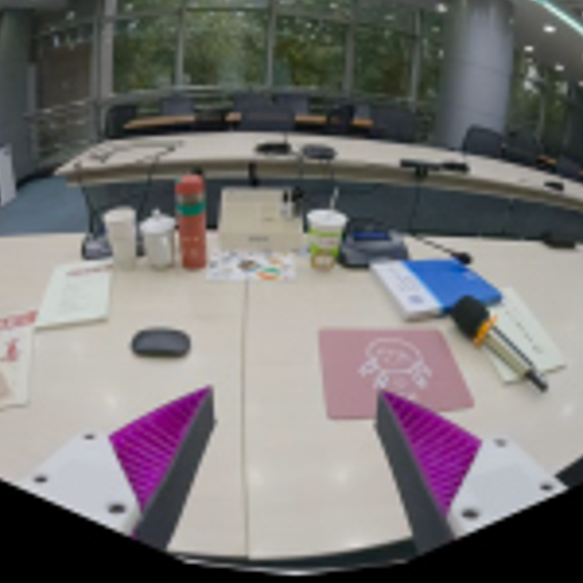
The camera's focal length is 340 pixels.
need distance the spot at pixel (75, 223) to the spot at pixel (538, 130)
[m] Roughly is fine.
=> 8.4
Which is closer to where the photo was taken from, the spot at pixel (445, 223) or the spot at pixel (165, 36)?
=> spot at pixel (445, 223)
How far is the spot at pixel (351, 483) from where the picture was taken, in m? Roughly is fine.
=> 0.4
What distance separates the spot at pixel (445, 87) from the camera, in m? Roughly is fine.
=> 3.6
